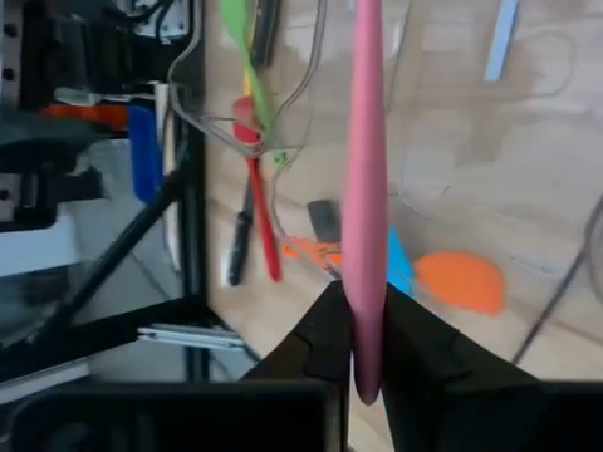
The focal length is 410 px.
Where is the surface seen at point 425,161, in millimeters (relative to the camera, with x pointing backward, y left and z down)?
(-279, -87, -46)

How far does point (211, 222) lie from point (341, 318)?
0.544m

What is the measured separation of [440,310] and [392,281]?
0.040 meters

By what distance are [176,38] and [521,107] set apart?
445 millimetres

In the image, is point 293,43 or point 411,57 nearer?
point 411,57

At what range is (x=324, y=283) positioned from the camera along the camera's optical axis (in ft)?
1.320

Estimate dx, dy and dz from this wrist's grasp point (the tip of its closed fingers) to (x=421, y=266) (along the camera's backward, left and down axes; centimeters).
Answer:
(-18.8, -7.4, 1.2)

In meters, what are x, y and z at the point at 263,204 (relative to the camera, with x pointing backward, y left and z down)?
(-0.471, 0.044, -0.026)

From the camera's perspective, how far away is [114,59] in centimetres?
46.8

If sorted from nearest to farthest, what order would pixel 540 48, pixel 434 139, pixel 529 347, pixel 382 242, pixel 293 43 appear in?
pixel 382 242 < pixel 540 48 < pixel 529 347 < pixel 434 139 < pixel 293 43

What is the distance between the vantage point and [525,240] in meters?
0.230

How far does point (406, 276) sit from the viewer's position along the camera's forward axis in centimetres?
30.2

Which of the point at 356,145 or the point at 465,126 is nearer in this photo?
the point at 356,145

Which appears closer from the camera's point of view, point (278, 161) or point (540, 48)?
point (540, 48)

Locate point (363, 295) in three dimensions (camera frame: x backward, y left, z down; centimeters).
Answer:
(-7.9, -1.2, 1.4)

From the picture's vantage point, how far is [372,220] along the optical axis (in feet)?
0.260

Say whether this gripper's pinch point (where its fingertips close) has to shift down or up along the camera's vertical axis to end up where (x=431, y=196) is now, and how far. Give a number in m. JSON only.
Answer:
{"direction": "up", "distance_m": 0.039}

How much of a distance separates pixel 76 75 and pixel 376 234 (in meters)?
0.477

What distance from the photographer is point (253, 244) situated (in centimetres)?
51.0

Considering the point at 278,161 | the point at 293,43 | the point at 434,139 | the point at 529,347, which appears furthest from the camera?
the point at 278,161

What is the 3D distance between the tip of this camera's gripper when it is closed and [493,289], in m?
0.180

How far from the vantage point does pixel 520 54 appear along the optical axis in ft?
0.707

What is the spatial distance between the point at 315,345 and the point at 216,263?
1.841 feet

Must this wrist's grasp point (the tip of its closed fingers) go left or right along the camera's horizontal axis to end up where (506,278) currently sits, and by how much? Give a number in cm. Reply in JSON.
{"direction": "right", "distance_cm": 11.2}

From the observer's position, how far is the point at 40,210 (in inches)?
8.91

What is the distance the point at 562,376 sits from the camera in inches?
8.86

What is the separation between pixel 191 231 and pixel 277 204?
0.224 metres
